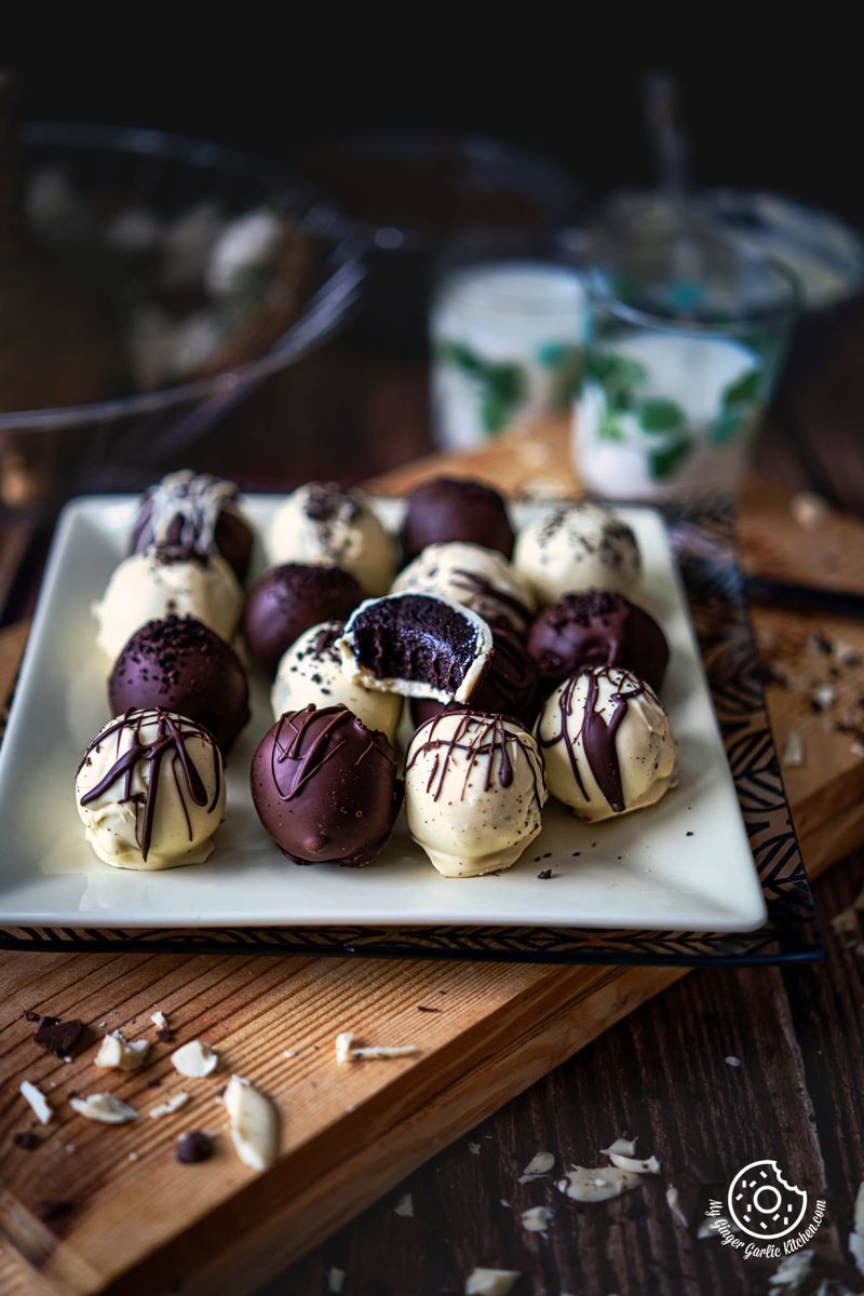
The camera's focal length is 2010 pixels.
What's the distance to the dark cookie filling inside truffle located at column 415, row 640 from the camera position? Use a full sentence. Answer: The dark cookie filling inside truffle located at column 415, row 640 sits 45.1 cm from the camera.
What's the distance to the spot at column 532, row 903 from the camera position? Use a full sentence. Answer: The spot at column 532, row 903 sits 42.1 cm from the camera.
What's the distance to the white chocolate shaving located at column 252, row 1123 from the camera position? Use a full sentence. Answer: The white chocolate shaving located at column 252, row 1123 sits 40.2 cm from the camera.
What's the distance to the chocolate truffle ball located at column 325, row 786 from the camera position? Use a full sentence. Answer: The chocolate truffle ball located at column 325, row 786 sits 42.0 cm from the camera.
